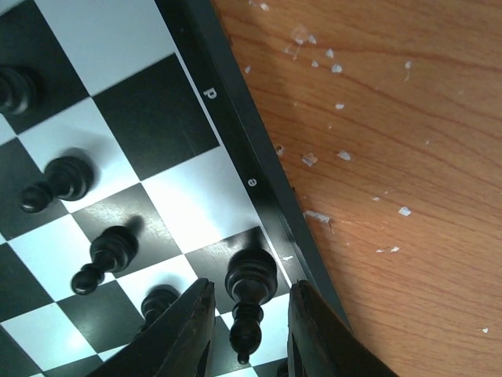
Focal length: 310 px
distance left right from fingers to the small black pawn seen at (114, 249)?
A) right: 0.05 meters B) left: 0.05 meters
B
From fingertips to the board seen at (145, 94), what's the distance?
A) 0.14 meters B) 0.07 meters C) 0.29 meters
B
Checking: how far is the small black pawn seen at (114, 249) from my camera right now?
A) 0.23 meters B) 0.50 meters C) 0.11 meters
C
